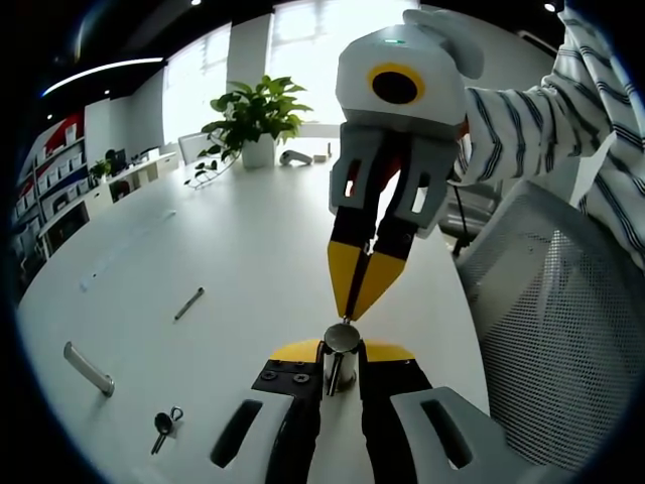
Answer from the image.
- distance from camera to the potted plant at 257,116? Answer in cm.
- Roughly 59.9 cm from the viewpoint.
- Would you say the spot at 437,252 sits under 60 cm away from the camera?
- Yes.
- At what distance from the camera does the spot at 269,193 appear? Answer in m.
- I'd estimate 0.477 m.
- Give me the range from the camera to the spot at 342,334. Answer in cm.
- Approximately 11.5 cm.
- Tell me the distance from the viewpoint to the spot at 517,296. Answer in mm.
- 183 mm or so.
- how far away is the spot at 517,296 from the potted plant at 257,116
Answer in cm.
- Estimated: 82.1 cm.
